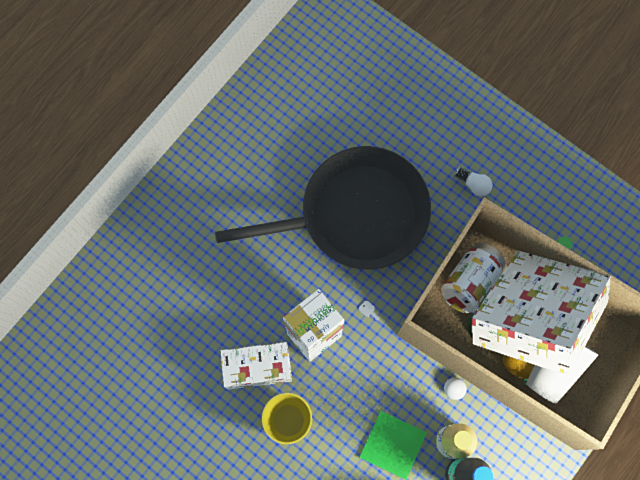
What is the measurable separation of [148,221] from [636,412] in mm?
1424

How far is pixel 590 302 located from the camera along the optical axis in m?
1.541

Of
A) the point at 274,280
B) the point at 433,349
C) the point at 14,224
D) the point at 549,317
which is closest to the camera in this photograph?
the point at 549,317

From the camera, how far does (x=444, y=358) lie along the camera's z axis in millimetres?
1648

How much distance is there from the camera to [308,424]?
1624 mm

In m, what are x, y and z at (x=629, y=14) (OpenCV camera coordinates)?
(0.900, -0.656, 2.717)

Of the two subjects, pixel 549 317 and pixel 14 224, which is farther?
pixel 14 224

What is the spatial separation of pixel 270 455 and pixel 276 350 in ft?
0.641

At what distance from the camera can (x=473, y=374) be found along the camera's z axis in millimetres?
1618

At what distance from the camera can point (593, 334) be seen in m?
1.731

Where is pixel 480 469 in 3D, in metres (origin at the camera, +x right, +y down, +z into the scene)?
(0.250, 0.357, 1.453)

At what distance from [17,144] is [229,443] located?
4.342ft

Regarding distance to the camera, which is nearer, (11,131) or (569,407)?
(569,407)

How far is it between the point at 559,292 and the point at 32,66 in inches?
69.12

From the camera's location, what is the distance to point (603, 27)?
2.708 m

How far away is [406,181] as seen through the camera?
5.870 feet

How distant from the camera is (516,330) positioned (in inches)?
59.43

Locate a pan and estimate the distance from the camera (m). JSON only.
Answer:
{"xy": [358, 209], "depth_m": 1.786}

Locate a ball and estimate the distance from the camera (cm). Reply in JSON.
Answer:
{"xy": [455, 388], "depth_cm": 167.2}
